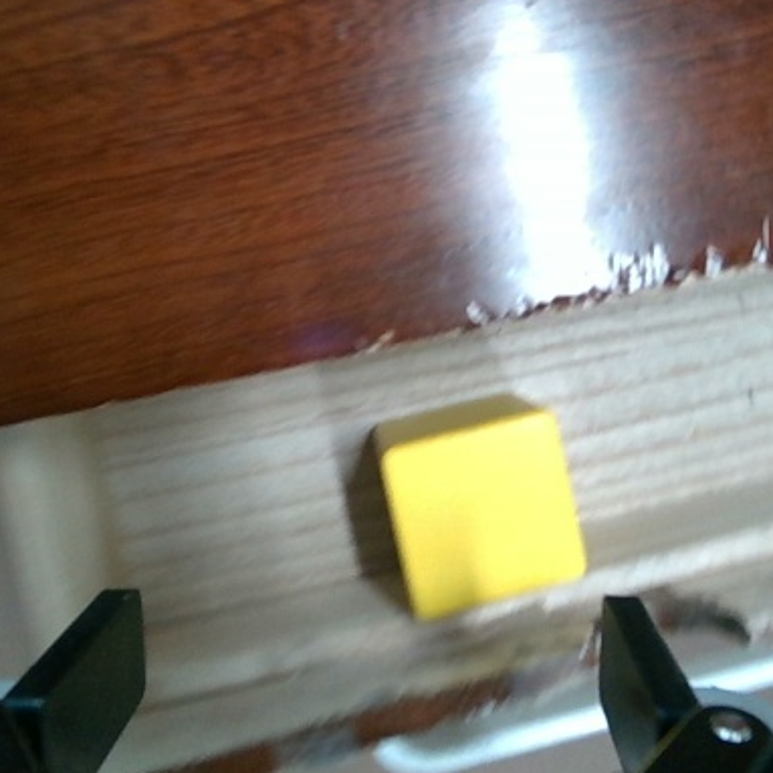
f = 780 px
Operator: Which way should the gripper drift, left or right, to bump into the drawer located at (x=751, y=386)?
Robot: Right.
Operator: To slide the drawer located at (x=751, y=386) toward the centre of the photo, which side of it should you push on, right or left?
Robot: Right.
